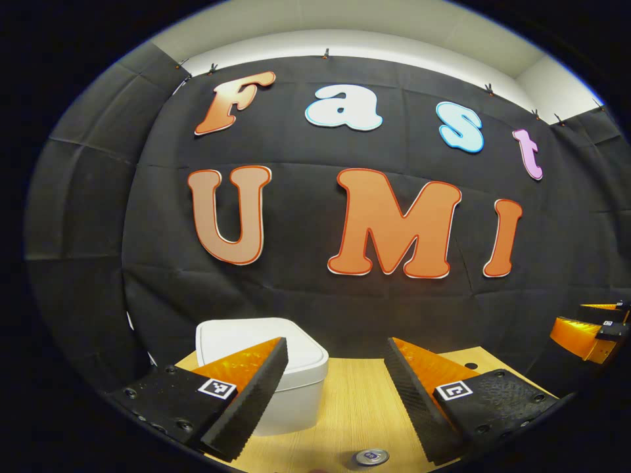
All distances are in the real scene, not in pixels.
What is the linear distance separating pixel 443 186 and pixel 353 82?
1.643 ft

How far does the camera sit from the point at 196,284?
62.2 cm

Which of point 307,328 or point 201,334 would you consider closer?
point 201,334

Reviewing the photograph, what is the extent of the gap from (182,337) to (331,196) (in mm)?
848

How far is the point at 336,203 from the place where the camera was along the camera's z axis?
0.548m

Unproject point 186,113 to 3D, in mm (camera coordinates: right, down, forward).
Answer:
(-534, -554, 585)

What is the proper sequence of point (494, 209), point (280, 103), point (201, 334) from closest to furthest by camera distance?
point (201, 334), point (494, 209), point (280, 103)

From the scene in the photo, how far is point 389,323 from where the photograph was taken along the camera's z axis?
22.61 inches

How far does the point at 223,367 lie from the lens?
3.51 inches

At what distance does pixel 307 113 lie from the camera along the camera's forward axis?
0.553 m

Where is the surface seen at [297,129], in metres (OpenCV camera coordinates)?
(-0.062, -0.362, 0.555)

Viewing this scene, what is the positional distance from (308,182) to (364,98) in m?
0.373

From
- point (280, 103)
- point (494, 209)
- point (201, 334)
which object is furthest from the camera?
point (280, 103)

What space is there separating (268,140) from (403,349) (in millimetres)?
641

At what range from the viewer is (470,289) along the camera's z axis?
1.723ft

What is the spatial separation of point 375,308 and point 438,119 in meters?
0.713

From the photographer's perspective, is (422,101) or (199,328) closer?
(199,328)

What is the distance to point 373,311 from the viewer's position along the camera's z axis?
1.882 ft

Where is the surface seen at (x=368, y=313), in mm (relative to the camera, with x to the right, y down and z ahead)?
(155, 264, 577)

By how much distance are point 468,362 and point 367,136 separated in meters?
0.941

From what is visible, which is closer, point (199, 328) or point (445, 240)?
point (199, 328)

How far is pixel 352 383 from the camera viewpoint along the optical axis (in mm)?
488

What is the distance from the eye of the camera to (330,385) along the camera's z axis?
485mm
